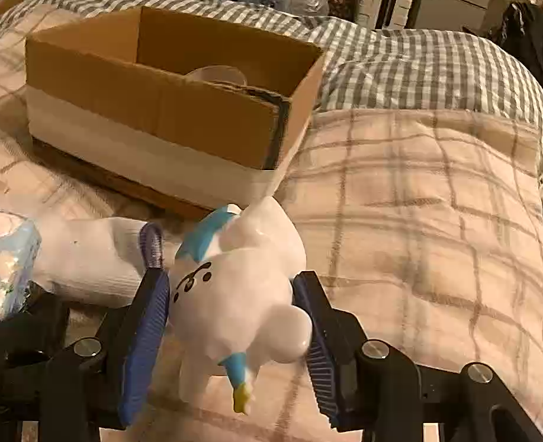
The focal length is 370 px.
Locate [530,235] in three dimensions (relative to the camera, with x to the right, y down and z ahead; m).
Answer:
(0.220, 0.018, 0.252)

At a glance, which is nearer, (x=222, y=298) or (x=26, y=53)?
(x=222, y=298)

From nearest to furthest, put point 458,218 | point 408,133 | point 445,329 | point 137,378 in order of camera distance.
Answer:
point 137,378 < point 445,329 < point 458,218 < point 408,133

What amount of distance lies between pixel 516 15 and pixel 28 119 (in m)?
1.518

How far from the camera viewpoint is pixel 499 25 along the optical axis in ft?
3.610

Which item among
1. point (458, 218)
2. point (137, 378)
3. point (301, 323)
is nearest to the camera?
point (137, 378)

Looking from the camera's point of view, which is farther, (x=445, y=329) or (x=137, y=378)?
(x=445, y=329)

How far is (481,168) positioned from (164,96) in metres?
0.275

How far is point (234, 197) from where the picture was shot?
248 mm

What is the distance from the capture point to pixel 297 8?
1.524 m

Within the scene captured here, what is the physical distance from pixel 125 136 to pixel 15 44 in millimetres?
278

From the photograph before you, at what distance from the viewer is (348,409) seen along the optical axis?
67 millimetres

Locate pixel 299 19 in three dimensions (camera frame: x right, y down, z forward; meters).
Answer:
(0.057, -0.354, 0.579)

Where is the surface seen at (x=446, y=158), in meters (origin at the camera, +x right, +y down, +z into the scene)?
(0.159, -0.052, 0.300)

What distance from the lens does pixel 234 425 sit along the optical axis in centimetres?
12.9

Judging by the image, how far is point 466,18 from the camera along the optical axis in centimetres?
157.4

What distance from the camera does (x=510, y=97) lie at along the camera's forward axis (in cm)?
36.7

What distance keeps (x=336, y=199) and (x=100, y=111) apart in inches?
7.51

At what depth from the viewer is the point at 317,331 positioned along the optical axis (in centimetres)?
9.0

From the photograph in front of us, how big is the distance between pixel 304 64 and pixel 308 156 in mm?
98

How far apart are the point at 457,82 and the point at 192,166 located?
337mm

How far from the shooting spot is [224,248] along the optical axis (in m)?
0.118

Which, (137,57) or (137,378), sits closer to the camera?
(137,378)
